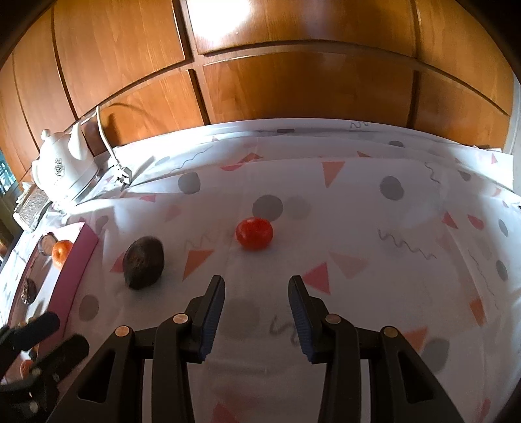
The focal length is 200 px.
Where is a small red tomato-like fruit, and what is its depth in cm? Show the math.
Position in the image: (254, 232)
Opposite edges: (235, 233), (273, 233)
Apparent size = 273 - 235 = 38 px
Real size ≈ 3.0 cm
Depth = focal length × real size / apparent size = 200 × 3.0 / 38 = 15.8 cm
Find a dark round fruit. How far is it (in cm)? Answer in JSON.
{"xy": [143, 259], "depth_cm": 14.4}
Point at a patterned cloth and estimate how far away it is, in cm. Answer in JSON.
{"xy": [399, 226], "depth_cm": 15.7}
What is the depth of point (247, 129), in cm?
31.0
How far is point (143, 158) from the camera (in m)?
0.341
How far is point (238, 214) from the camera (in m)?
0.198
